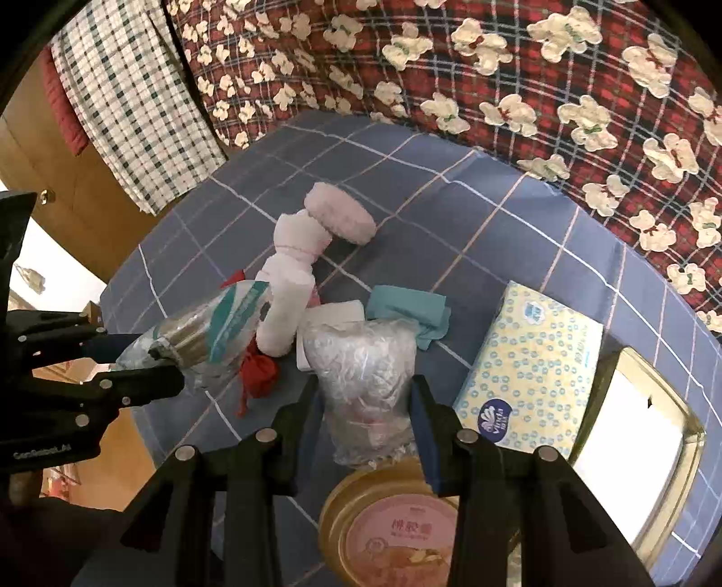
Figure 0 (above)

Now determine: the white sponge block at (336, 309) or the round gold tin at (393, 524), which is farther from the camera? The white sponge block
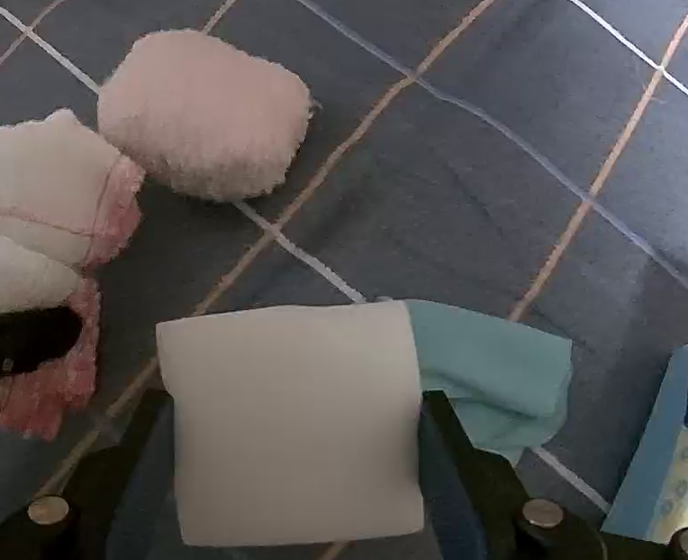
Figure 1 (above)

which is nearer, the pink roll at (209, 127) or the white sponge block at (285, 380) The white sponge block
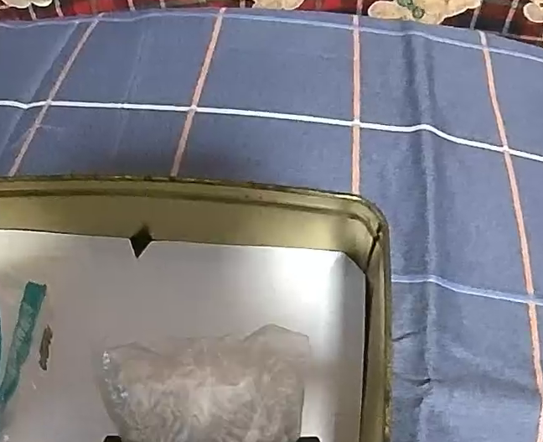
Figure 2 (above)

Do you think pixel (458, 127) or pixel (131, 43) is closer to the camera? Pixel (458, 127)
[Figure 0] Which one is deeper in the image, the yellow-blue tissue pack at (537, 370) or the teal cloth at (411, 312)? The teal cloth
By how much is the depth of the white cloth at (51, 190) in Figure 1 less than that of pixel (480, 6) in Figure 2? 16.6 cm
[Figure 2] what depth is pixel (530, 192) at 25.3 cm
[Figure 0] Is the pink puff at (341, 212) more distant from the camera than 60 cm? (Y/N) N
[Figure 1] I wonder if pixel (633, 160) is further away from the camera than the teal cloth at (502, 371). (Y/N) Y
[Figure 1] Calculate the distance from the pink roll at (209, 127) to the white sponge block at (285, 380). 9.7 cm
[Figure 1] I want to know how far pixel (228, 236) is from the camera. 19.8 cm
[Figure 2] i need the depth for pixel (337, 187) 25.1 cm
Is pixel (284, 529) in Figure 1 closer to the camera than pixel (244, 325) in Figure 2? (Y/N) Y
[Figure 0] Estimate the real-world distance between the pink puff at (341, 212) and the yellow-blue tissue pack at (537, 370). 20.2 cm
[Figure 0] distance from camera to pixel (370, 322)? 12.0 cm
